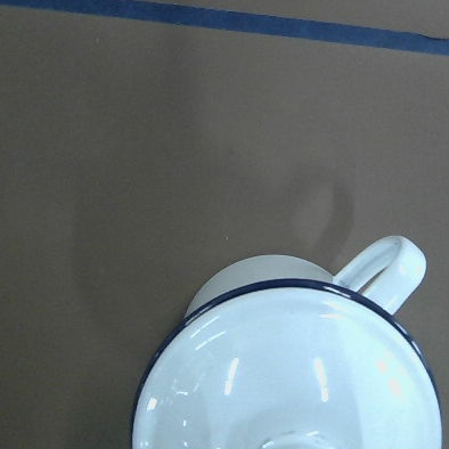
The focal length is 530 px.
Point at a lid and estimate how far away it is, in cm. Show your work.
Pixel: (285, 369)
Opposite edges: (147, 373), (429, 373)
Apparent size = 429 - 147 = 282 px
Physical size ~ 9.8 cm
Depth = focal length * physical size / apparent size = 530 * 9.8 / 282 = 18.4 cm
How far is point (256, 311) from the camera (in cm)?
17.7
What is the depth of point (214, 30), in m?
0.273
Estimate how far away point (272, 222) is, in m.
0.281
